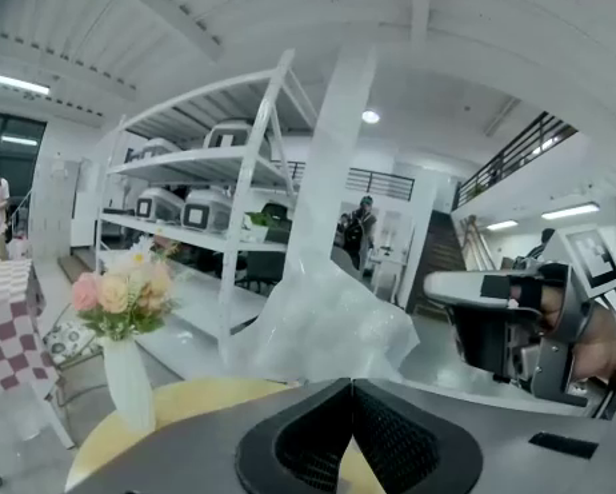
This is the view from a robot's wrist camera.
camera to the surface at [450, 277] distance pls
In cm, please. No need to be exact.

14 centimeters

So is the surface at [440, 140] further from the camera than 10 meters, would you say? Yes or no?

no

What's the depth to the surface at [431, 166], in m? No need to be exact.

5.81 meters

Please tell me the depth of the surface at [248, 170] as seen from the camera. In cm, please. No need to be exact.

88 centimeters

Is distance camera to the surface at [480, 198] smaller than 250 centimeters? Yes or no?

no

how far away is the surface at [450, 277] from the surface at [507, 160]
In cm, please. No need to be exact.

495 centimeters

